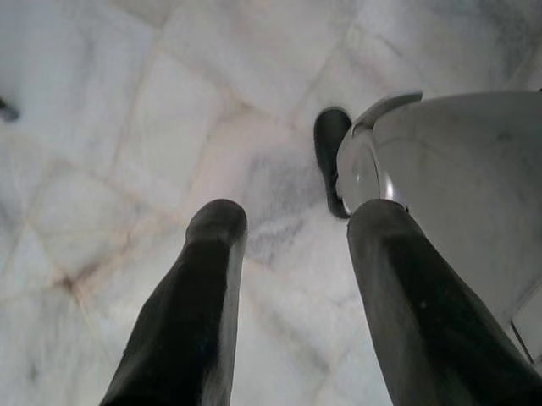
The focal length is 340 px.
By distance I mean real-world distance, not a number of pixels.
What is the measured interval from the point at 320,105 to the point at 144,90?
29.7cm

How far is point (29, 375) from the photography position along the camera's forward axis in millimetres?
667

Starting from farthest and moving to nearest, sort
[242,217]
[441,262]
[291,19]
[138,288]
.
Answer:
[138,288] > [291,19] > [242,217] > [441,262]

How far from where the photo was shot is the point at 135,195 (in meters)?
0.602

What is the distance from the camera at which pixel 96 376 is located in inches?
26.03

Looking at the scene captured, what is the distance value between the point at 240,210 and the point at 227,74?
0.519 metres

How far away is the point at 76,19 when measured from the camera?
1.841 ft

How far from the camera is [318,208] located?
591 millimetres

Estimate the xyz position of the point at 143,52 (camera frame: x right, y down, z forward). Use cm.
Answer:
(-21.4, -25.3, 56.5)

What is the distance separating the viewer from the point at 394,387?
0.075 meters

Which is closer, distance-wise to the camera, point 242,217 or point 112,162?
point 242,217

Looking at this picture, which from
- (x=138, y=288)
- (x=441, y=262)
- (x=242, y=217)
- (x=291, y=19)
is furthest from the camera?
(x=138, y=288)

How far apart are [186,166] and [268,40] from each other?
0.248 meters

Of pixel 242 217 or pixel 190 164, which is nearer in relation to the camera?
pixel 242 217

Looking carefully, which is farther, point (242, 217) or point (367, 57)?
point (367, 57)

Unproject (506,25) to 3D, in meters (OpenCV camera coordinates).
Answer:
(0.370, -0.283, 0.537)

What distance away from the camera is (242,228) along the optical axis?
93mm

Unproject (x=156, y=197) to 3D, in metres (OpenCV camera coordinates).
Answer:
(-0.203, -0.012, 0.601)

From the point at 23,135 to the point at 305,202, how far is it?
20.00 inches

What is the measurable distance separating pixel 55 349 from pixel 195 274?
2.507 ft

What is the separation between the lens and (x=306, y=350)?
24.94 inches

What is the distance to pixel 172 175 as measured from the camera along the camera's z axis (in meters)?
0.594

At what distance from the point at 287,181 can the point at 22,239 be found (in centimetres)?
49.9
